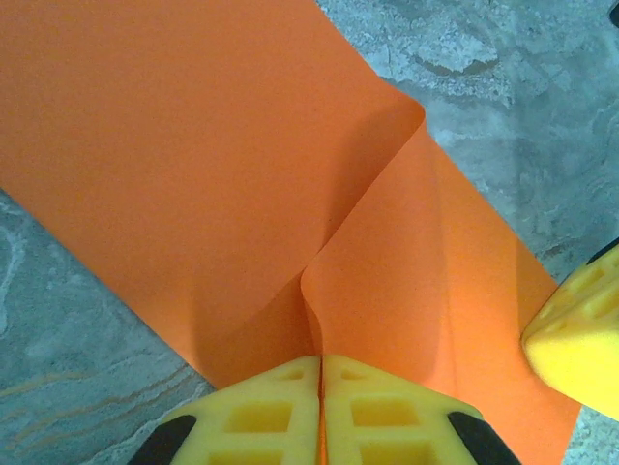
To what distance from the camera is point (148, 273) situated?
8.7 cm

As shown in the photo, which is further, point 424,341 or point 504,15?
point 504,15

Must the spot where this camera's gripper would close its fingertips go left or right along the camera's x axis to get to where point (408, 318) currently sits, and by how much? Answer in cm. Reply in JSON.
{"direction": "right", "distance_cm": 2.4}

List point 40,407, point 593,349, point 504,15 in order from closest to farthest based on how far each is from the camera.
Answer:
point 40,407, point 593,349, point 504,15

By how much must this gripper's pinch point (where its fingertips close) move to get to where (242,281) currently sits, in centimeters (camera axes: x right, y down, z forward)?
(-1.9, -2.3, 0.1)

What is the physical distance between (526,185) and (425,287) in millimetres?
64

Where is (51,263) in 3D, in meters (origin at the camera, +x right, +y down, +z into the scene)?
(-0.056, 0.007, 0.080)

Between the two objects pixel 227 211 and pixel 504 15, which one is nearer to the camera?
pixel 227 211

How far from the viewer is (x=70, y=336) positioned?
0.260 feet

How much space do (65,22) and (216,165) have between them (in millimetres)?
48

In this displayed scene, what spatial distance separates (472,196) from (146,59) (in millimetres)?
105

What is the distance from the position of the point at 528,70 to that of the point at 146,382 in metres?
0.170

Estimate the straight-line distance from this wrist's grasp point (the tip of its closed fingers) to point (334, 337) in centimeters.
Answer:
1.0

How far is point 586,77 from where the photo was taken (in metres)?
0.163

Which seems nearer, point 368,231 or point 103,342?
point 103,342

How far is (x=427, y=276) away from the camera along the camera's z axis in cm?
10.8

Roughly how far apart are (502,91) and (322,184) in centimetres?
8.6

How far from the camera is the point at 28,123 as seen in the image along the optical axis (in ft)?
0.274

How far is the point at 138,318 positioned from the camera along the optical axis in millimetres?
85

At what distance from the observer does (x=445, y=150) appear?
0.413ft

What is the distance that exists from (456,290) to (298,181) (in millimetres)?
58

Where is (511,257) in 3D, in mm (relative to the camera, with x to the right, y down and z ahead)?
(66, 8, 127)

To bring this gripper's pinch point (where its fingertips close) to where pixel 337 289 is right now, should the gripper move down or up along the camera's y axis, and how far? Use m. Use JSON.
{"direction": "up", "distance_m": 0.020}

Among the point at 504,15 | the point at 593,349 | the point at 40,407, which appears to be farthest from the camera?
the point at 504,15

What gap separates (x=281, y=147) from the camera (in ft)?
0.344

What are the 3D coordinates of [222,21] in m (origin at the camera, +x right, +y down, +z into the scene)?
(-0.026, -0.059, 0.105)

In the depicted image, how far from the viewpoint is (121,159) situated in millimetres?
89
